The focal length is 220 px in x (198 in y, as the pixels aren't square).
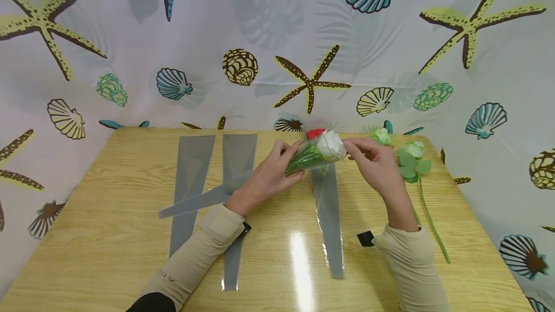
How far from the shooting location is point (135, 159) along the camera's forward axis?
599 mm

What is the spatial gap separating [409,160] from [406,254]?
1.161ft

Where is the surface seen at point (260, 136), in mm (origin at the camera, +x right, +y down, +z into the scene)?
(-51, -69, 696)

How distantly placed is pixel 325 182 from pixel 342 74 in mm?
298

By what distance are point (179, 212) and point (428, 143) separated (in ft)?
2.48

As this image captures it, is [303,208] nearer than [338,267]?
No

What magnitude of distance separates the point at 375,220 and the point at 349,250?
10.5 cm

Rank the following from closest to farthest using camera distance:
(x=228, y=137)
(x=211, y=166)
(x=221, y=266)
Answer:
1. (x=221, y=266)
2. (x=211, y=166)
3. (x=228, y=137)

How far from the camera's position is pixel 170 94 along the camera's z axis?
563mm

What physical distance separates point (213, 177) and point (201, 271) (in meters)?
0.25

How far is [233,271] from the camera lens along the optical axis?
1.449 feet

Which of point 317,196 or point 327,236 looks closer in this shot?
point 327,236

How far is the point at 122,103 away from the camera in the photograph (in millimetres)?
590

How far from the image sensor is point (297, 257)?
45.8cm

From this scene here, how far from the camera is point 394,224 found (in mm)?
367

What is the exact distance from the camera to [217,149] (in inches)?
25.26

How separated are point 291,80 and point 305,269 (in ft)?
1.56

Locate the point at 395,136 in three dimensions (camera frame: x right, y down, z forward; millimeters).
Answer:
(388, -71, 708)

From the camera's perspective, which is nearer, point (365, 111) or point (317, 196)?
point (317, 196)

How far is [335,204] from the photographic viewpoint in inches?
20.61

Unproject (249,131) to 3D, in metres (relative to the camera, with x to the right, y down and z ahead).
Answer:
(-0.084, -0.085, 0.681)

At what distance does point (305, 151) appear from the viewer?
18.26 inches

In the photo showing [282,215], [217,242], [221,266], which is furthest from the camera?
[282,215]
